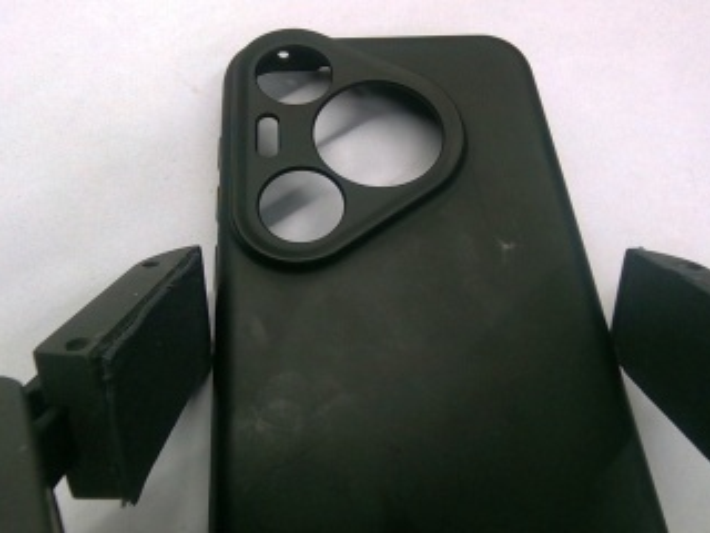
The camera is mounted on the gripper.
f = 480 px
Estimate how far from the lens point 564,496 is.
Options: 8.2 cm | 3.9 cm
8.2 cm
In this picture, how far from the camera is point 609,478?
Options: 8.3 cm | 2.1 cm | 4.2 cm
8.3 cm
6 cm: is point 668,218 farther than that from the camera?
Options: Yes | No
Yes
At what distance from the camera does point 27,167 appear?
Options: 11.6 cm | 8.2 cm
11.6 cm
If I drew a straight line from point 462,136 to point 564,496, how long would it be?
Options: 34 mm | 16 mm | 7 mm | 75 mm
75 mm
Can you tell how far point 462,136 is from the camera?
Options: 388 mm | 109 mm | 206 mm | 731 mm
109 mm
